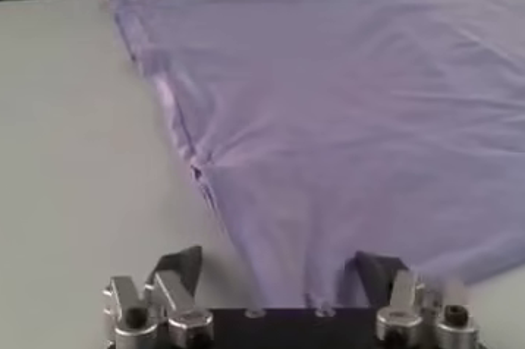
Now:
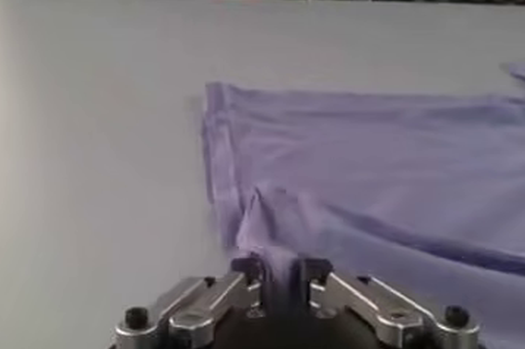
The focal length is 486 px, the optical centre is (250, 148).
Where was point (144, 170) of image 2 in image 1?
[34, 297]
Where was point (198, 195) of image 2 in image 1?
hidden
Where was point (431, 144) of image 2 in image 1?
[432, 167]
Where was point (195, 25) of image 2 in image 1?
[83, 37]
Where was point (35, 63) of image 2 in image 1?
out of view
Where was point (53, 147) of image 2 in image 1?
out of view
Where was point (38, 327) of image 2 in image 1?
out of view
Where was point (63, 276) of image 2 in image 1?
out of view
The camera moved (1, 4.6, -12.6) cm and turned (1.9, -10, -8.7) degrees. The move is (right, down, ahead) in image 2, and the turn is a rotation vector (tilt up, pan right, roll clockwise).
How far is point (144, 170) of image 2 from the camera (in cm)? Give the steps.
Match in image 1: (34, 297)
Lens distortion: small
Without the rotation = (34, 297) rotated by (-1.9, 10, 8.7) degrees = (108, 278)
Shift in y = 278 - 170 = 108 px
Pixels from centre = 278 - 148 = 130 px
Depth = (focal length * move down - pixels from centre * move ahead) / shift = (486 * 4.6 - 130 * (-12.6)) / 108 = (2235.6 - (-1638)) / 108 = 3873.6 / 108 = 35.9 cm
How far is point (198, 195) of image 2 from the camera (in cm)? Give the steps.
Match in image 1: hidden, so can't triangulate
Depth ~ 33.9 cm
